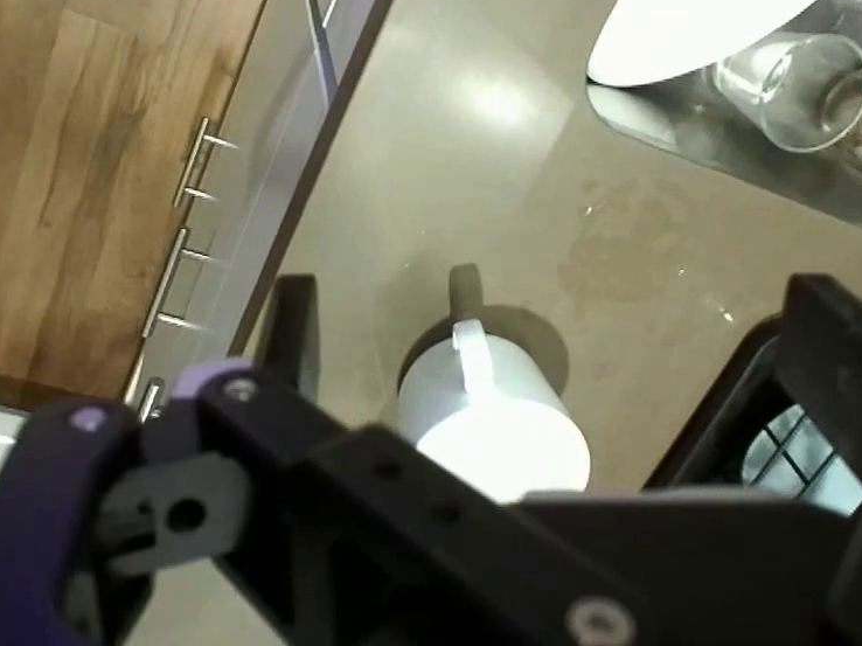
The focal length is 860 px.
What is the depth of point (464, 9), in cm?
37.3
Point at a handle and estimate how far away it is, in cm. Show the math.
Position in the image: (468, 338)
Opposite edges: (463, 320), (484, 396)
Size in pixels = √((484 − 463)² + (396 − 320)²) = 79 px
Physical size ≈ 3.7 cm
Depth = focal length × physical size ÷ size in pixels = 860 × 3.7 ÷ 79 = 40.3 cm
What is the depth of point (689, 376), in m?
0.48
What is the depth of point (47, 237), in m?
1.40
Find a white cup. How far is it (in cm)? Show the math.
Position in the image: (485, 419)
Opposite edges: (414, 361), (587, 479)
Size in pixels = √((587 − 414)² + (479 − 361)²) = 209 px
Physical size ≈ 10.2 cm
Depth = focal length × physical size ÷ size in pixels = 860 × 10.2 ÷ 209 = 42.0 cm
